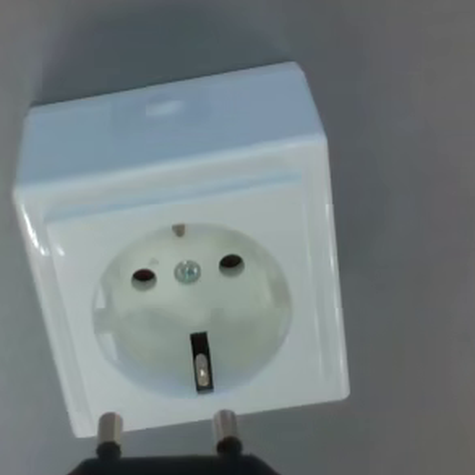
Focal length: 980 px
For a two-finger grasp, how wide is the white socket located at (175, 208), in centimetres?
Best guess: 5.8 cm.

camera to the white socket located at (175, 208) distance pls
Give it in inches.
It's about 7.2 in away.

